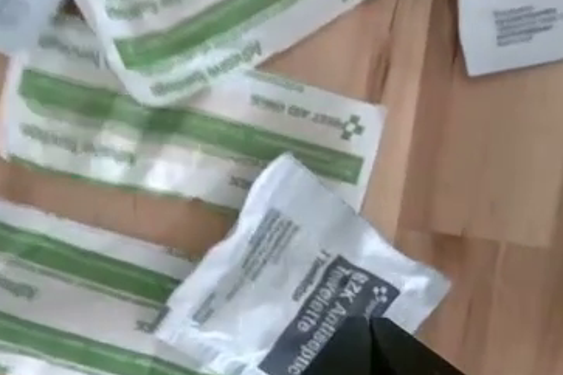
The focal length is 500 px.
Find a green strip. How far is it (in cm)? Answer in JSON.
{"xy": [104, 107], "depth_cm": 11.1}
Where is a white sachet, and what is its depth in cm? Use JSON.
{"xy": [304, 270], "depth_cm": 12.4}
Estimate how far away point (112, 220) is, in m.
0.117
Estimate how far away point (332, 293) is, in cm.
12.6
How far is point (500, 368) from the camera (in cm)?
13.9
